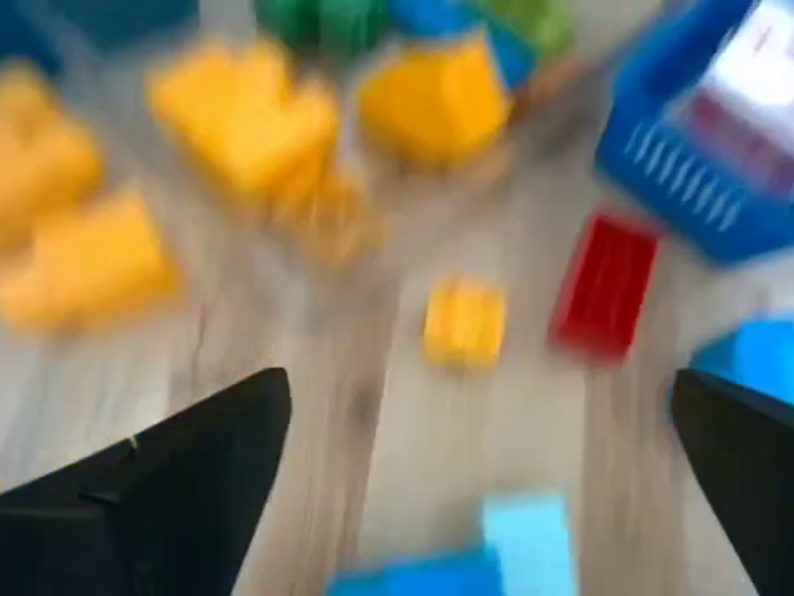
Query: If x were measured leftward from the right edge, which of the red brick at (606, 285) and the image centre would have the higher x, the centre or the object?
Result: the centre
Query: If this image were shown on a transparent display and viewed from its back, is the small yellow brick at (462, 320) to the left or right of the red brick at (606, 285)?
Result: right
